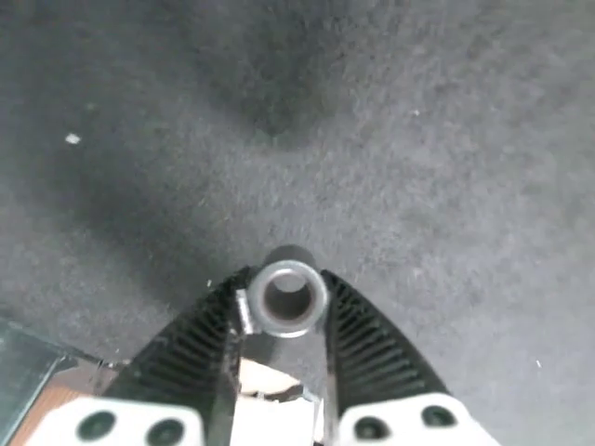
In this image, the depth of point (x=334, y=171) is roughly 151 millimeters.
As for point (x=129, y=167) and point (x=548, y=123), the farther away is point (x=129, y=167).
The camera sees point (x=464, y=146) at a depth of 142 millimeters.
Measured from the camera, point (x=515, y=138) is 139 millimeters away.
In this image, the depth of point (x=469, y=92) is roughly 132 millimeters.
